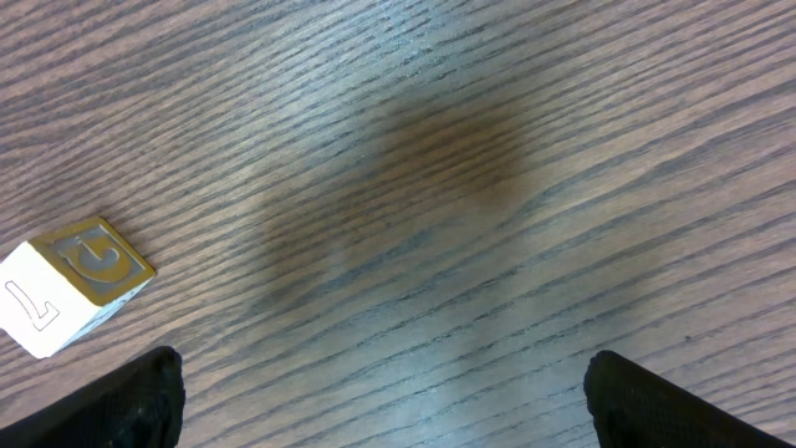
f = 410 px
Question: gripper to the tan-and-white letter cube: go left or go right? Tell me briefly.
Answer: left

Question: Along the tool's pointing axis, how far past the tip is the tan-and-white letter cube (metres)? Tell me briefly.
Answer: The tan-and-white letter cube is 0.035 m ahead.

